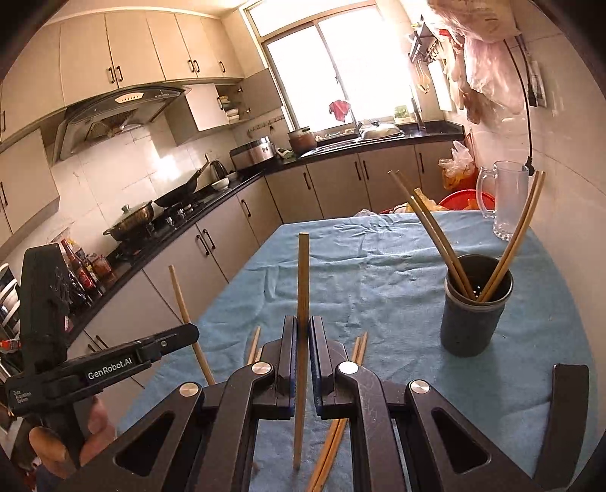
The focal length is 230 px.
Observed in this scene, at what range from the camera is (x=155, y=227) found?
47.98 inches

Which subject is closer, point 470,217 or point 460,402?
point 460,402

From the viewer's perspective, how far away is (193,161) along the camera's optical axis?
5.540 feet

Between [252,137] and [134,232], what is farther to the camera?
[252,137]

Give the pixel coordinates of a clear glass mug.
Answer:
[506,200]

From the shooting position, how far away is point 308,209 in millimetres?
1705

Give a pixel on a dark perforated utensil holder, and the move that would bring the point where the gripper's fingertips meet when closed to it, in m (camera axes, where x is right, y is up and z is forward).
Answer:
(474,314), offset (0.169, -0.015, 0.045)

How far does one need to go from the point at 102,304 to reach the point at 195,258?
550 mm

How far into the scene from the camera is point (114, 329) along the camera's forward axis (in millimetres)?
699

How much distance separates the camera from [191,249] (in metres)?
1.10

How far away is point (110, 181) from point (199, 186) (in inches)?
29.97

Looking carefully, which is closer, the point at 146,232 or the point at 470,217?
the point at 470,217

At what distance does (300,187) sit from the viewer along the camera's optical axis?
1.62 meters

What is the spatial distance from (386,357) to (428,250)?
237mm

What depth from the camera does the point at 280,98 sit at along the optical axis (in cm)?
171.0

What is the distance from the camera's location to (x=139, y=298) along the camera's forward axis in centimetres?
83.1

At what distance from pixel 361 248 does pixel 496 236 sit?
1.013ft

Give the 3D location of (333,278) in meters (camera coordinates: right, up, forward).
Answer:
(0.064, -0.031, 0.429)

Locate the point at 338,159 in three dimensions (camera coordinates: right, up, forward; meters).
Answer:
(0.259, 0.664, 1.387)
